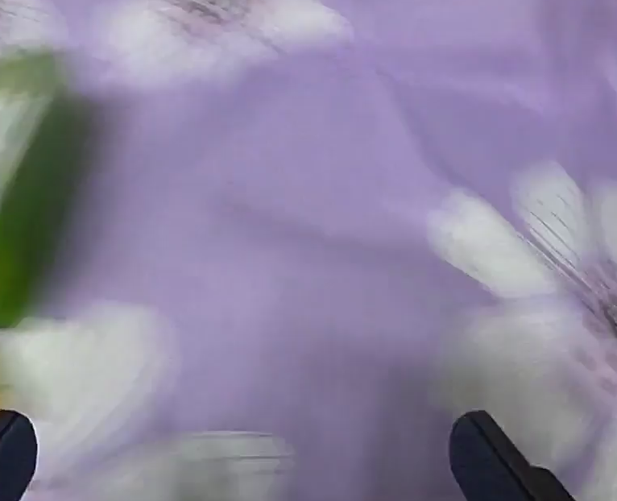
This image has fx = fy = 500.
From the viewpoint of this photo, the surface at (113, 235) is 24.6 centimeters away.
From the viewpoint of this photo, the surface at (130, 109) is 35.0 centimeters away.
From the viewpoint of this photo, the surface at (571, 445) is 17.0 centimeters away.
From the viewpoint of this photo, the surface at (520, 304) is 21.6 centimeters away.
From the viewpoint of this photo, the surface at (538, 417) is 17.9 centimeters away.
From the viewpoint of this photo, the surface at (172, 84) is 37.8 centimeters away.
